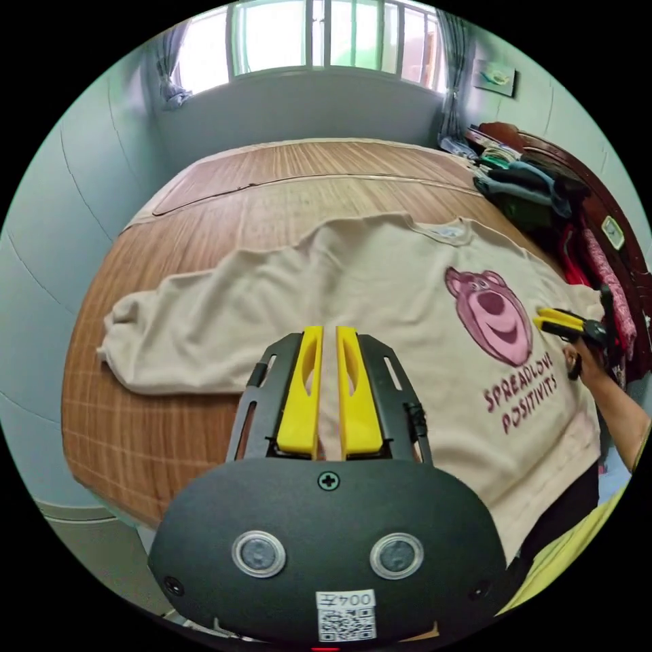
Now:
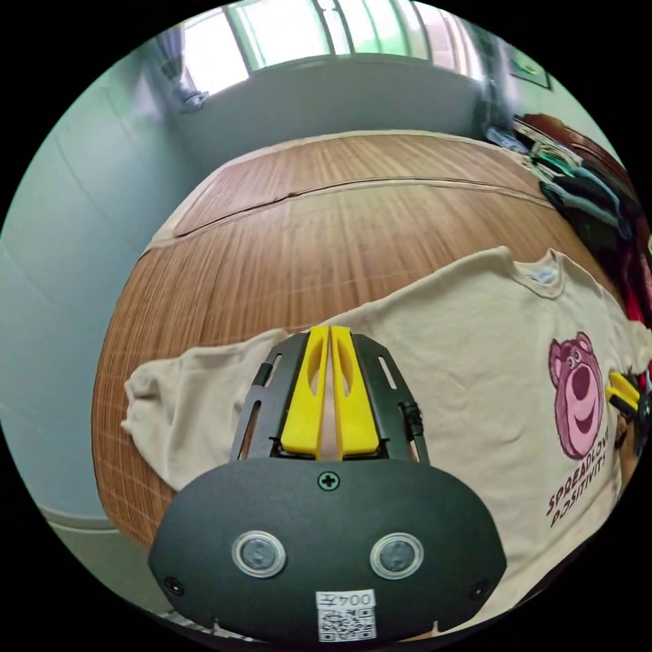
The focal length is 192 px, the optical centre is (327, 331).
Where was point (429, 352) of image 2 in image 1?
[332, 265]
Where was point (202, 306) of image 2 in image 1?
[178, 256]
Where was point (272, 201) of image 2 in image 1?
[236, 189]
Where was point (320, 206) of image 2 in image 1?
[271, 192]
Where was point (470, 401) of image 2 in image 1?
[364, 292]
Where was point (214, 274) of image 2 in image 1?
[188, 236]
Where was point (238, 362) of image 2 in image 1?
[203, 281]
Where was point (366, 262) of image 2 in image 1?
[297, 223]
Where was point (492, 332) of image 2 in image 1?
[383, 257]
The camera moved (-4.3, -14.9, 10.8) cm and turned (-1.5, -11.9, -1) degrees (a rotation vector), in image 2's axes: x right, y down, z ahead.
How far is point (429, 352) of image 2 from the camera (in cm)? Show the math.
Match in image 1: (332, 265)
Lens distortion: too large to triangulate
Estimated depth ≈ 20.9 cm
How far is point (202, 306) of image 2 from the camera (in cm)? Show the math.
Match in image 1: (178, 256)
Lens distortion: too large to triangulate
Estimated depth ≈ 30.8 cm
